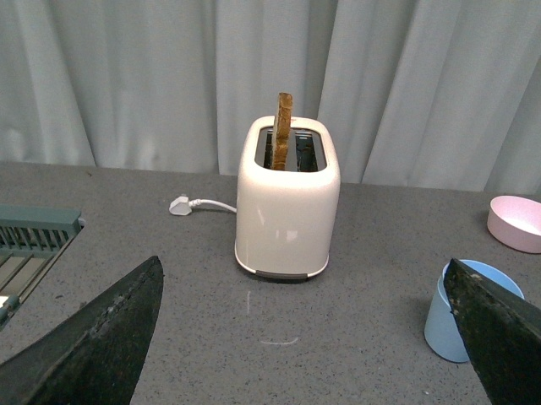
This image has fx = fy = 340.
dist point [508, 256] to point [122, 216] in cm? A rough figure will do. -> 65
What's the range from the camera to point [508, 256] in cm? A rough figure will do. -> 55
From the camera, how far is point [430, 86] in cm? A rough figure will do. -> 59
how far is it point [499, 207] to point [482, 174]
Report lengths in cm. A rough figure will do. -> 11
